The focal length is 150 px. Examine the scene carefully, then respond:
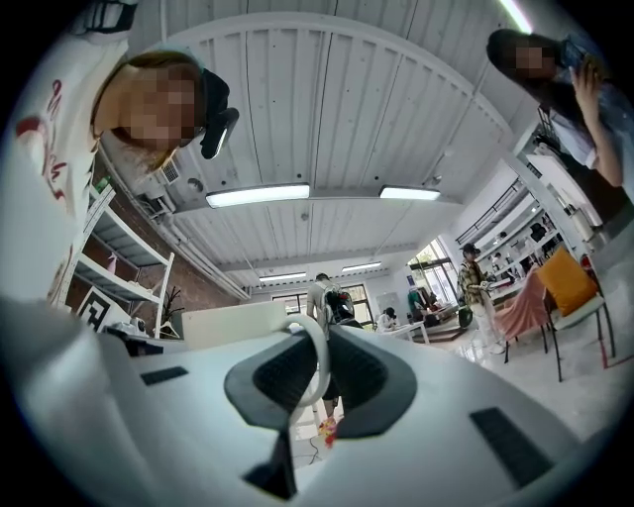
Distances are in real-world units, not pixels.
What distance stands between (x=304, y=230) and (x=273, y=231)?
1.939ft

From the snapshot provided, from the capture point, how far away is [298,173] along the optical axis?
184.9 cm

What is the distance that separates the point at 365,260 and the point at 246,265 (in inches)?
134.47

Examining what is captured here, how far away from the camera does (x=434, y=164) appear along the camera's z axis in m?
1.939

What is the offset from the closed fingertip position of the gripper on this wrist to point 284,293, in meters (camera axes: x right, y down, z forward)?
(-1.276, 1.349, 4.758)

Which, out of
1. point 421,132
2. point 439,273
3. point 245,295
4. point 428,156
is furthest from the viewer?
point 439,273

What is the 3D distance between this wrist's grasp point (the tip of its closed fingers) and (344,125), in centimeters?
198.9

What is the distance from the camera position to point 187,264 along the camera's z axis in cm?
234.6

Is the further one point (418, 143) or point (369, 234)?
point (369, 234)

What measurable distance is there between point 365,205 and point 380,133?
4.135ft

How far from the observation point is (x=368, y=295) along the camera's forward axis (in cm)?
494.6

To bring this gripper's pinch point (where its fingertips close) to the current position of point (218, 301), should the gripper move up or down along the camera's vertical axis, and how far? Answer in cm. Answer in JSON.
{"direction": "down", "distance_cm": 123.6}

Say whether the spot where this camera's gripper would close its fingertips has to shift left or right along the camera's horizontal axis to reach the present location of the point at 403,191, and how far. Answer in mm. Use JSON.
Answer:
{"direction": "right", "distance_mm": 1175}

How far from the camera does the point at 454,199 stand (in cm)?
263.4

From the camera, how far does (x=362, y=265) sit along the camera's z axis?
4.070 meters

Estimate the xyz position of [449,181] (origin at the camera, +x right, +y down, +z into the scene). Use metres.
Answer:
(2.517, -1.407, 2.282)

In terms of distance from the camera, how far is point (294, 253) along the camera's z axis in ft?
11.624

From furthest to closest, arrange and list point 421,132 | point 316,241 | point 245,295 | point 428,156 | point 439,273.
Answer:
1. point 439,273
2. point 245,295
3. point 316,241
4. point 428,156
5. point 421,132

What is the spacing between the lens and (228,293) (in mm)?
4010

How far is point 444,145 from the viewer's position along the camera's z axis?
1.620 meters

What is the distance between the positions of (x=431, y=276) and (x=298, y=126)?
239.15 inches

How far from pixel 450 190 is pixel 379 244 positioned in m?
2.157

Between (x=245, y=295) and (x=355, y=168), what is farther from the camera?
(x=245, y=295)

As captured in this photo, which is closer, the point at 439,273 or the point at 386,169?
the point at 386,169

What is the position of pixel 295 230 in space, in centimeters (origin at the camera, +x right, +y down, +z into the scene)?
(-52.3, -42.5, 283.7)

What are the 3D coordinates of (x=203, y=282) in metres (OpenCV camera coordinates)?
(-2.703, 0.693, 2.828)

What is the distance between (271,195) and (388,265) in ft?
15.816
